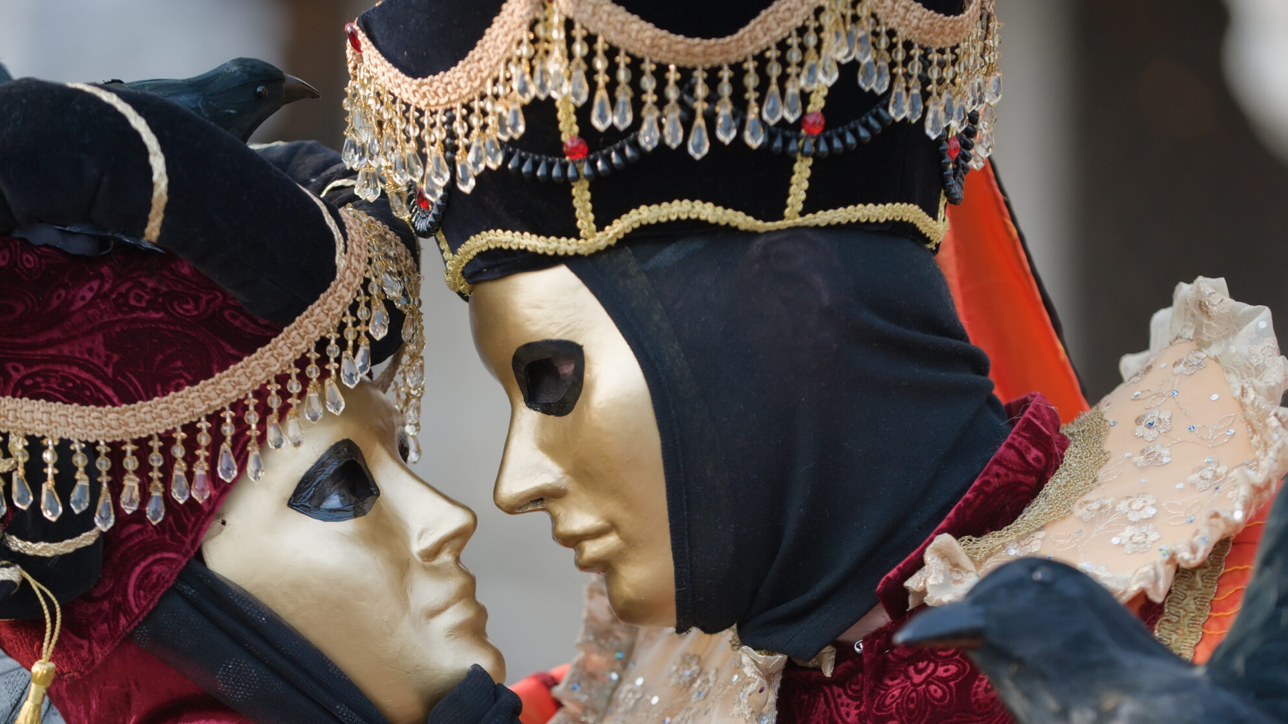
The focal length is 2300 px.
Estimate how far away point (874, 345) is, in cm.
110.2
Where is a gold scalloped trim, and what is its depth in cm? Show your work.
Pixel: (688, 215)
Edges: (443, 251), (944, 205)
Size in the image = √((944 - 443)² + (251 - 205)²) = 503 px
Physical size ≈ 24.2 cm
Distance from the camera = focal length · physical size / size in the image = 2300 · 24.2 / 503 = 110.7 cm
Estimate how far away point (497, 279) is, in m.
1.127
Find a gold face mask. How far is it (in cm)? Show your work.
Pixel: (579, 434)
Edges: (519, 273), (653, 625)
Size in the image = √((653 - 519)² + (625 - 273)²) = 377 px
Physical size ≈ 18.2 cm
Distance from the camera = focal length · physical size / size in the image = 2300 · 18.2 / 377 = 111.0 cm
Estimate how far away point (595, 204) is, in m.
1.095
